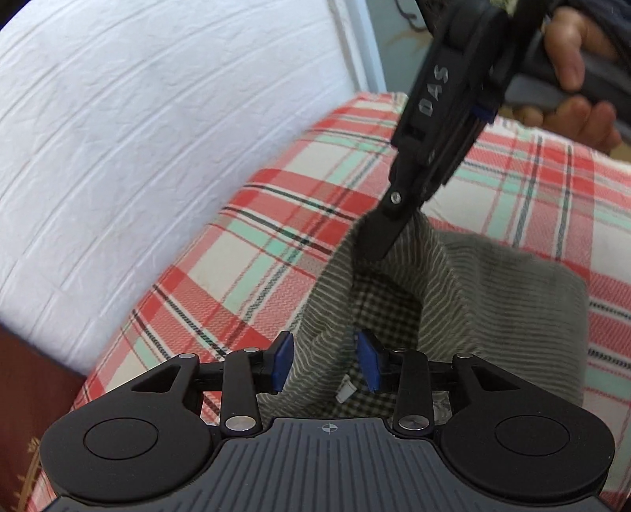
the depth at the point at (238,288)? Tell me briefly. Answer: Along the camera's viewing axis, the point at (238,288) is 32.5 cm out.
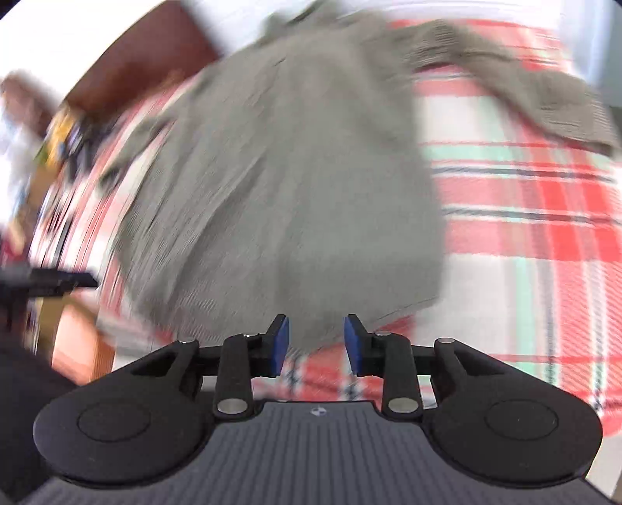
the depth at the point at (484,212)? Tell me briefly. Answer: Along the camera's viewing axis, the point at (484,212) is 21.4 cm out.
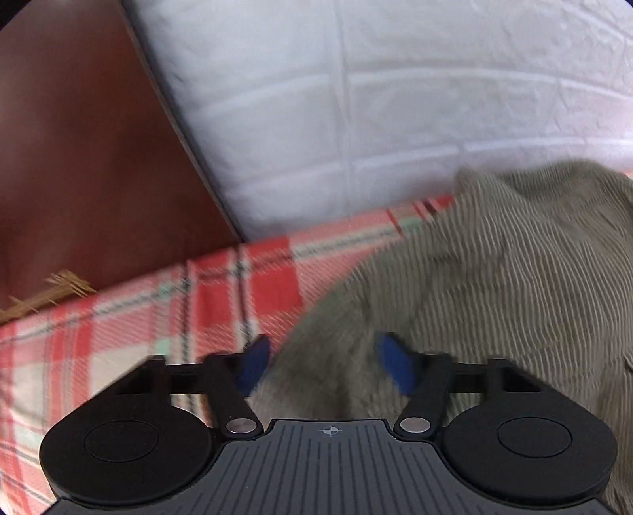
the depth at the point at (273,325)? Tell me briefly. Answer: Along the camera's viewing axis, the point at (273,325) is 19.5 cm out.
